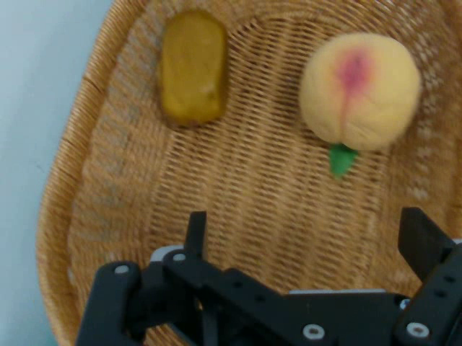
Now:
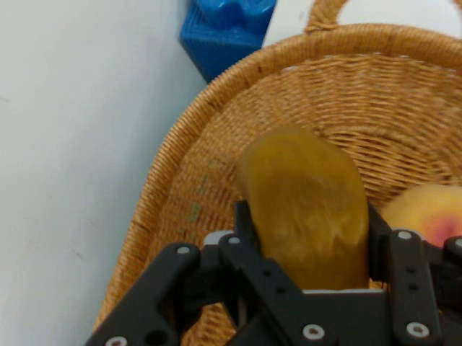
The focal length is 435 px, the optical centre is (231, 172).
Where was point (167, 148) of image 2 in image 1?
[114, 15]
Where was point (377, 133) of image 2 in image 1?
[305, 17]
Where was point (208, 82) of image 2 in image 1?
hidden
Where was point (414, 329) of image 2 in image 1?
on the gripper
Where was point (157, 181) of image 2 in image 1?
[104, 45]
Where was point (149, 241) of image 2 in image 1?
[98, 102]
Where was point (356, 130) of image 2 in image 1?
[288, 15]
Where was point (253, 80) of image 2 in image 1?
out of view
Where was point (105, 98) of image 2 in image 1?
[59, 15]
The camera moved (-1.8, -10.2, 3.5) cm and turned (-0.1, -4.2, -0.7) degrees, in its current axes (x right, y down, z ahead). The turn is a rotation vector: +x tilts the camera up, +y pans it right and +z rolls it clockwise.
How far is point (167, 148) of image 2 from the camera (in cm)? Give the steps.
Same point in image 1: (114, 15)
Lens distortion: small
With the camera's turn undone = (114, 15) rotated by (0.1, 4.2, 0.7) degrees = (149, 16)
Parallax in y = 16 − 148 = -132 px
Pixels from centre = 16 − 172 = -156 px
Depth = (focal length × move down − pixels from centre × move ahead) ÷ parallax = (435 × (-10.2) − (-156) × 3.5) ÷ (-132) = (-4437 − (-546)) ÷ (-132) = -3891 ÷ (-132) = 29.5 cm
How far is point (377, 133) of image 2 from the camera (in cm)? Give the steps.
Same point in image 1: (305, 17)
Lens distortion: small
With the camera's turn undone = (305, 17) rotated by (0.1, 4.2, 0.7) degrees = (340, 15)
Parallax in y = 15 − 133 = -118 px
Pixels from centre = 15 − 172 = -157 px
Depth = (focal length × move down − pixels from centre × move ahead) ÷ parallax = (435 × (-10.2) − (-157) × 3.5) ÷ (-118) = (-4437 − (-549.5)) ÷ (-118) = -3887.5 ÷ (-118) = 32.9 cm
